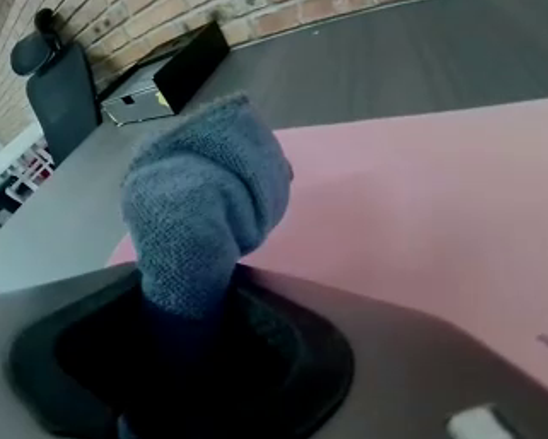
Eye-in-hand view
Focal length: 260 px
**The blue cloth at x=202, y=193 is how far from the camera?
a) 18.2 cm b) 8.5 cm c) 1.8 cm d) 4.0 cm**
b) 8.5 cm

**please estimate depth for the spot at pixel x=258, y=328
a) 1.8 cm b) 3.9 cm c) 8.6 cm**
c) 8.6 cm

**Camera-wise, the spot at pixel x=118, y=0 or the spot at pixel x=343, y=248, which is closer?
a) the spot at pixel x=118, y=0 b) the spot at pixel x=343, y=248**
b) the spot at pixel x=343, y=248

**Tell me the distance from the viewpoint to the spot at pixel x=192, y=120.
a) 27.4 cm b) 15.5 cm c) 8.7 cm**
c) 8.7 cm

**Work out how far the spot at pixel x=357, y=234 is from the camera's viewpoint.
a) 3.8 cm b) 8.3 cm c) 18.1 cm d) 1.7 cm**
c) 18.1 cm

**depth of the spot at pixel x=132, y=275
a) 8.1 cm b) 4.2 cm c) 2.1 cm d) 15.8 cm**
a) 8.1 cm

